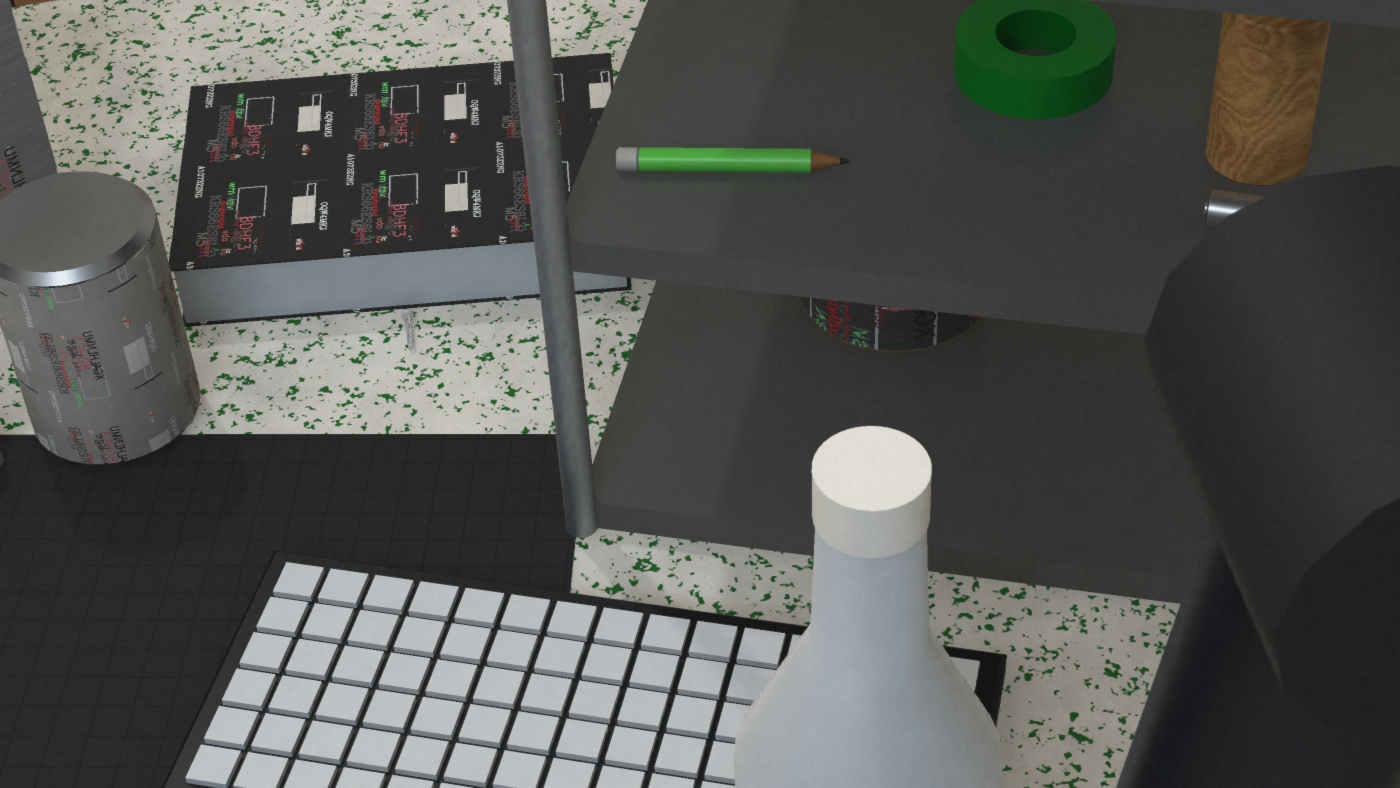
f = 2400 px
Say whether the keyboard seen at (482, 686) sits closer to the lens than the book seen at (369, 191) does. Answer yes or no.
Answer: Yes.
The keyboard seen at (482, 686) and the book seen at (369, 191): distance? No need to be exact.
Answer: Approximately 30 cm.
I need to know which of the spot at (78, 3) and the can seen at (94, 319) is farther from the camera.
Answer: The spot at (78, 3).
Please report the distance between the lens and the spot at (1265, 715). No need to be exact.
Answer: Approximately 43 cm.
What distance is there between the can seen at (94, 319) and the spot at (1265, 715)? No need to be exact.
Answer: Approximately 66 cm.
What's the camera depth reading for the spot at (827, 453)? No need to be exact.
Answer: Approximately 60 cm.
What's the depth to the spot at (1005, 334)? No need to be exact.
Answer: Approximately 106 cm.
